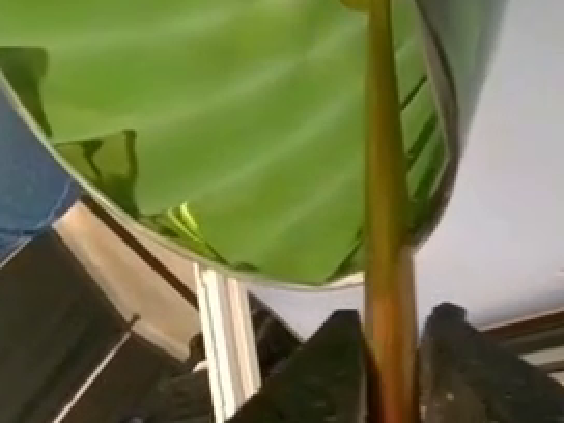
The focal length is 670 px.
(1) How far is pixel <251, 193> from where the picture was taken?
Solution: 14.3 cm.
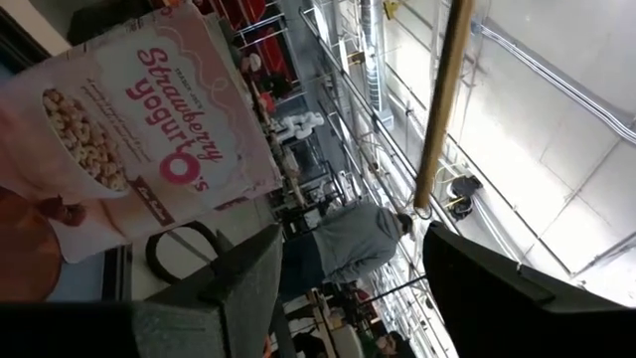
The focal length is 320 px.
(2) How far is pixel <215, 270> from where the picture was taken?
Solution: 7.0 cm.
